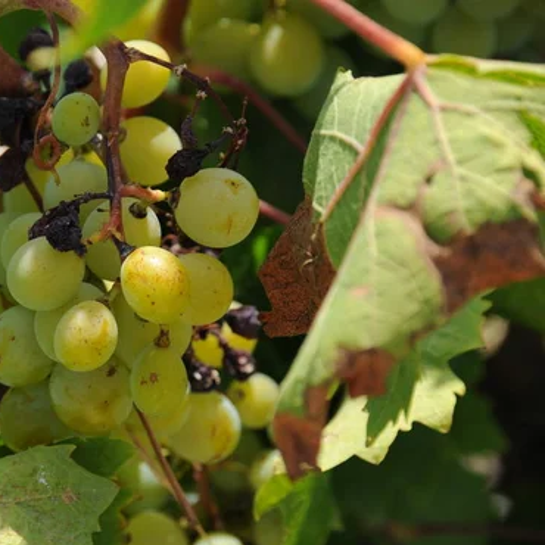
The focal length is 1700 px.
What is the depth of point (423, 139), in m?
0.289
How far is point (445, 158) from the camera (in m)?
0.286
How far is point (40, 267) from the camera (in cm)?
31.5
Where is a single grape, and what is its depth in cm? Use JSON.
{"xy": [92, 396], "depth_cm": 32.6}
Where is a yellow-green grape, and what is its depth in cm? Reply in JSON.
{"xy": [283, 52], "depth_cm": 40.9}
